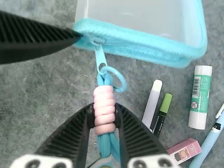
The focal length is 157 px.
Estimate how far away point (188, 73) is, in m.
0.217
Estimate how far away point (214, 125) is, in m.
0.215
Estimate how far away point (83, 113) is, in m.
0.115
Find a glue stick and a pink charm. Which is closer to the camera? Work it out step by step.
Glue stick: at (200, 96), depth ≈ 20.1 cm
Pink charm: at (104, 113), depth ≈ 11.8 cm
Depths: 11.8 < 20.1
Closer to the camera: pink charm
